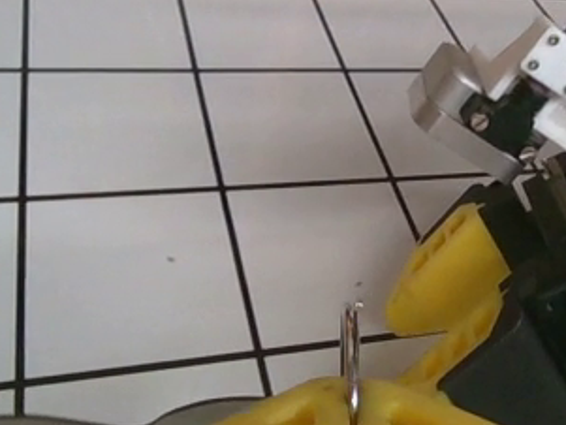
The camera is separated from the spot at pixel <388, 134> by 0.455 m.
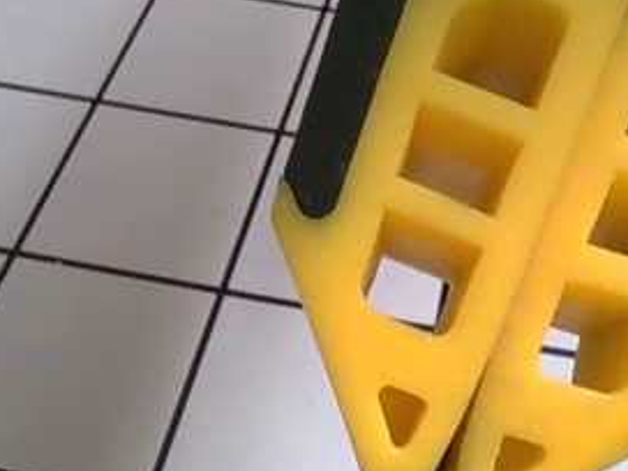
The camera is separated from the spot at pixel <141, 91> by 0.501 m.
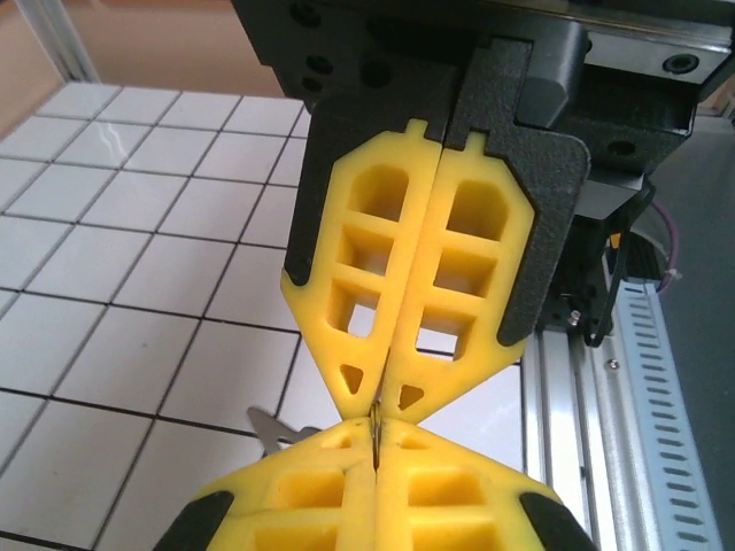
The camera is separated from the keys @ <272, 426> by 0.369 m.
